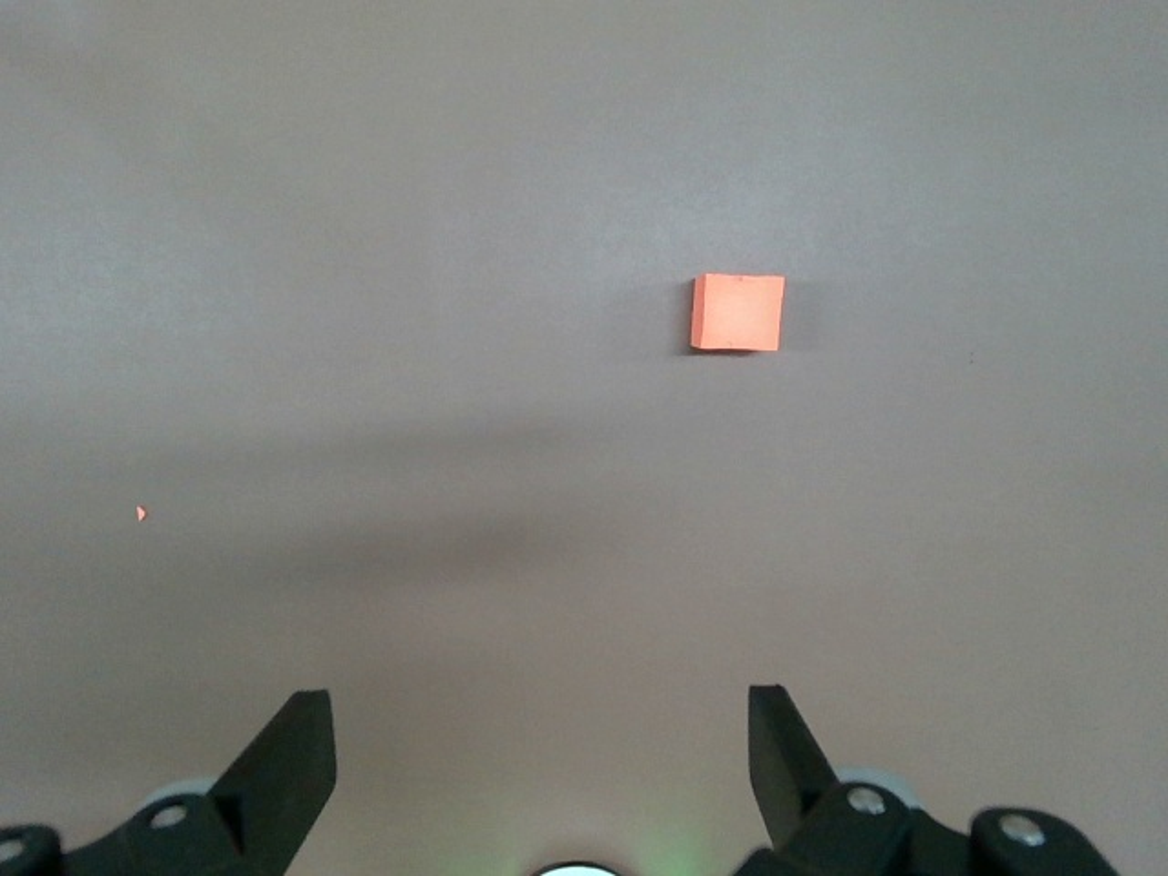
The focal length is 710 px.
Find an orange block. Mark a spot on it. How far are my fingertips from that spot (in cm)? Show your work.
Where the fingertips would meet: at (542, 698), depth: about 16.4 cm
Orange block: at (736, 309), depth: about 57.0 cm
Forward = object depth - fingertip depth = 57.0 - 16.4 = 40.6 cm
Right of the fingertips: about 13.0 cm
Down from the fingertips: about -16.6 cm
Total distance = sqrt(forward^2 + right^2 + down^2) = sqrt(40.6^2 + 13.0^2 + (-16.6)^2) = 45.7 cm
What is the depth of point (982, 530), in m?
0.64
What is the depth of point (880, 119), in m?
0.58
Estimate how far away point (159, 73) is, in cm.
58.4
